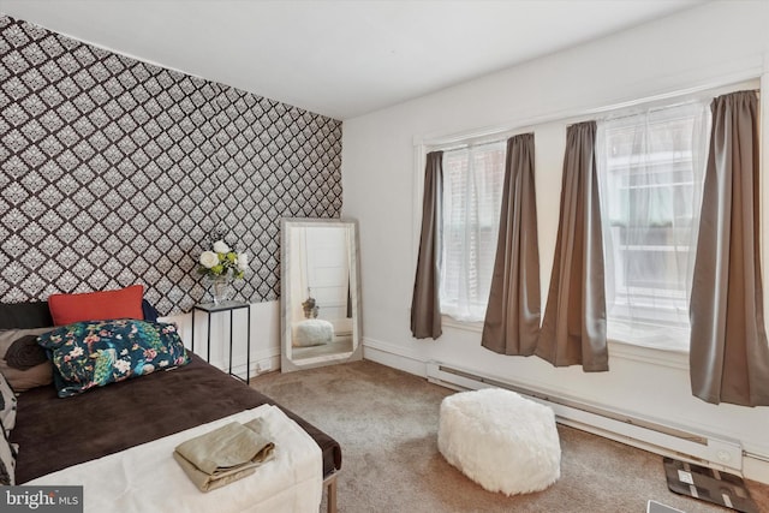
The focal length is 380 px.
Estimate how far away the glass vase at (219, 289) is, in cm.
306.4
